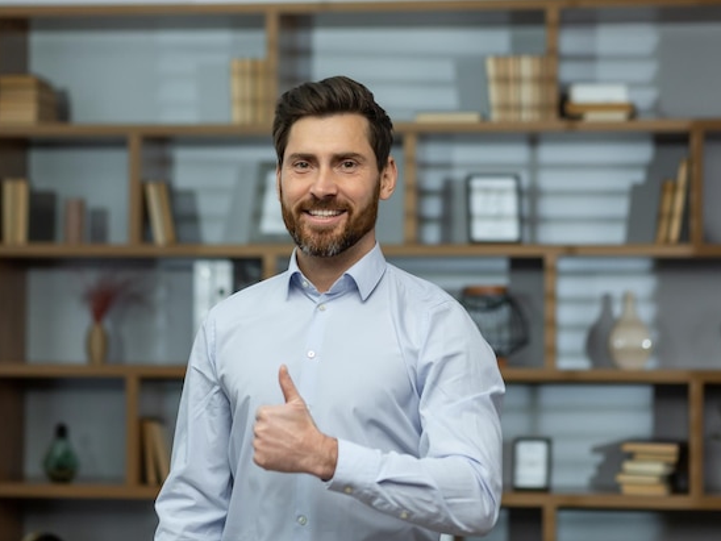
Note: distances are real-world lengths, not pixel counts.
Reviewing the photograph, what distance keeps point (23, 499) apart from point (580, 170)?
2.27 m

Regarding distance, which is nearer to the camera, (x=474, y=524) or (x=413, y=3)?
(x=474, y=524)

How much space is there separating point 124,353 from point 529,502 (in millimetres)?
1519

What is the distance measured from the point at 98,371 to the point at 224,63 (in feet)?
3.88

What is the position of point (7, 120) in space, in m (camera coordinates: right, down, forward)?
(-1.20, -0.51, 4.72)

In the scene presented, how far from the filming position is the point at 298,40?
4.89m

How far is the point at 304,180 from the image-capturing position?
1.84 meters

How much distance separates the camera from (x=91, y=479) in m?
4.81

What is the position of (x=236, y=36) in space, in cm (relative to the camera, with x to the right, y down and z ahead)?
(-44, -83, 494)

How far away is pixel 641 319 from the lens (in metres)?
4.75

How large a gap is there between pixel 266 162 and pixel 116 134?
54 cm

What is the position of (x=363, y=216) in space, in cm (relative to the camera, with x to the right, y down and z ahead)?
(0, -7, 186)

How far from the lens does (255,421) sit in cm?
174

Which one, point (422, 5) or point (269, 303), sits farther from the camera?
point (422, 5)

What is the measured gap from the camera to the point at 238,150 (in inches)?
194

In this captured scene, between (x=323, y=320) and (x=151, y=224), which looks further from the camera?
(x=151, y=224)

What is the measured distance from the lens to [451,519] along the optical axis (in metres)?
1.71

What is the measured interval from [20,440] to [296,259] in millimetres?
3217

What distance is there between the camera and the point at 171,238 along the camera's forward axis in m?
4.77

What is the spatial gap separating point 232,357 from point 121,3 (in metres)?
3.10

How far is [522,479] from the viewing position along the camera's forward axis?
462 cm
